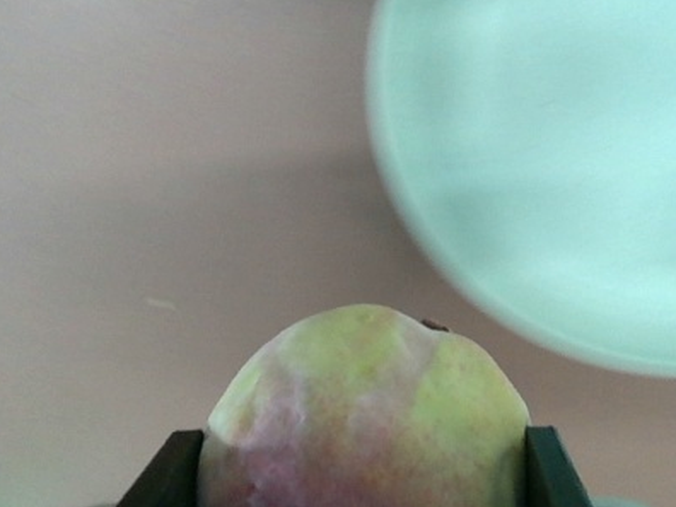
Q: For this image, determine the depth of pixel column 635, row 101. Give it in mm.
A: 239
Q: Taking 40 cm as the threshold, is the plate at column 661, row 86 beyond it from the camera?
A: nope
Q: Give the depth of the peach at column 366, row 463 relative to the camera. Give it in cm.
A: 12.7
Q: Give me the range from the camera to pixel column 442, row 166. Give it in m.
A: 0.278
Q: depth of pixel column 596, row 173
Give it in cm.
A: 25.8
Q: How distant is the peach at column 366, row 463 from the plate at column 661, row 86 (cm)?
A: 18.7
